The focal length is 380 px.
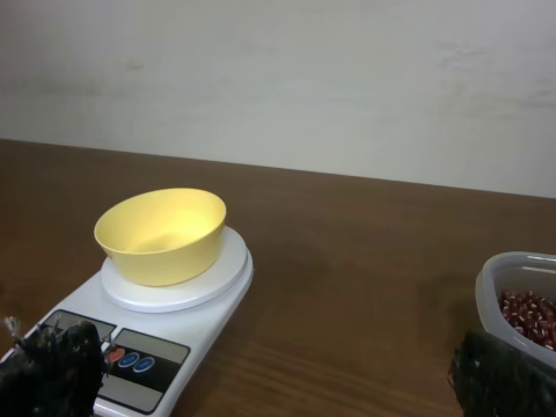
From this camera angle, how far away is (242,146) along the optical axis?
688mm

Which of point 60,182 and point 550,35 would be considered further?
point 60,182

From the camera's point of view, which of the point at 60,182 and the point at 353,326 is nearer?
the point at 353,326

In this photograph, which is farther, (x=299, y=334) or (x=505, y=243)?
(x=505, y=243)

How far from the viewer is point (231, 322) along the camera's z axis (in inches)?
13.68

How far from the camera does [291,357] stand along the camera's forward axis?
1.017 feet

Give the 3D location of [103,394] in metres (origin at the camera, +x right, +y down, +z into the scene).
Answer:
(-0.124, 0.133, 0.268)

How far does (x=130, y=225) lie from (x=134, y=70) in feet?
1.40

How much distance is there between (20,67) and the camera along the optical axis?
0.79 m

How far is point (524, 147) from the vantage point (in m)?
0.52

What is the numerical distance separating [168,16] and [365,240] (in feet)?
1.59

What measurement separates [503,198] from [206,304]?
0.46m

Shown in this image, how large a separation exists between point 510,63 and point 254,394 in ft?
1.64

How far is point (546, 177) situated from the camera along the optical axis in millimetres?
529

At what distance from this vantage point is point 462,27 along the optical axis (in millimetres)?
480

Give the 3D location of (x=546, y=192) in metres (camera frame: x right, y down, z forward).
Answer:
(0.391, -0.023, 0.538)

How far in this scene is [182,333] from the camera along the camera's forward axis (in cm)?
30.8
